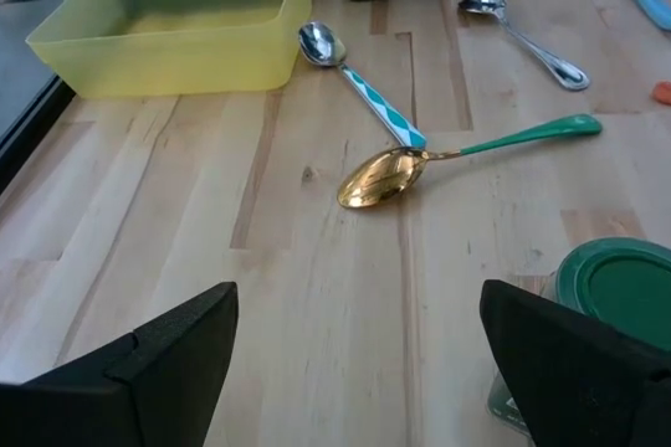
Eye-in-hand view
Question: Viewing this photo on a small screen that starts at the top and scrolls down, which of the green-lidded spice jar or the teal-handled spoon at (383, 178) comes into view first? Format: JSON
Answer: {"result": "the teal-handled spoon"}

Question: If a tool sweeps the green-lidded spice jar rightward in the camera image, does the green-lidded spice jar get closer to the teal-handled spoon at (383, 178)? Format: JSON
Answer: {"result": "no"}

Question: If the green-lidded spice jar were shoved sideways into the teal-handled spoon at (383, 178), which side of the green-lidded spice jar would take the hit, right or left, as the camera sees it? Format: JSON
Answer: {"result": "left"}

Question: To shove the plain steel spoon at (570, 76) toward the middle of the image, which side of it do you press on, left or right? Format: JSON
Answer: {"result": "right"}

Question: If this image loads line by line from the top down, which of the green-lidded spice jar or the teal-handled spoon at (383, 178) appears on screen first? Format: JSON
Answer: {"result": "the teal-handled spoon"}

